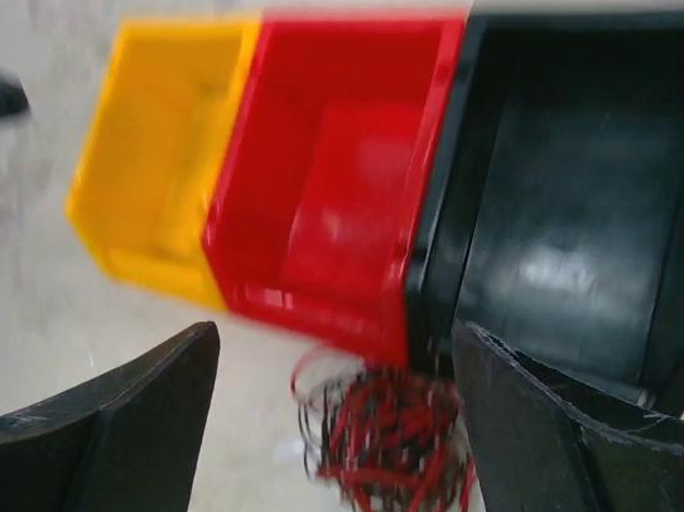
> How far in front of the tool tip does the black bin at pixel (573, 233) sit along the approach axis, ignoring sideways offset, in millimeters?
Close to 113 mm.
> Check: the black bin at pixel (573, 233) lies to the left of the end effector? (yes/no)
no
